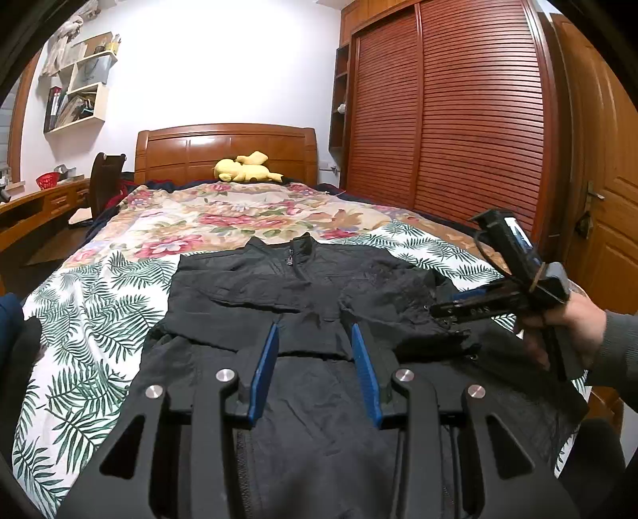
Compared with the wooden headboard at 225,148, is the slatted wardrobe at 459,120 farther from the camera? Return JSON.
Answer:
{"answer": false}
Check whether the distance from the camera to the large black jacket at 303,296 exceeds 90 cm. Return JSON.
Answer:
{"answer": false}
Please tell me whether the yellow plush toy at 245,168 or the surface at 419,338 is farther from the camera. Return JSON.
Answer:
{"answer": "yellow plush toy at 245,168"}
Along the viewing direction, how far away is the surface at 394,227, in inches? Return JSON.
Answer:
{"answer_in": 31.3}
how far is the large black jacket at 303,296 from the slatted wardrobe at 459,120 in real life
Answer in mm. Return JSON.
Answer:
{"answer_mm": 1033}
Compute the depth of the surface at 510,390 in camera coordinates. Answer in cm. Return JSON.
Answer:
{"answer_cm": 18.9}
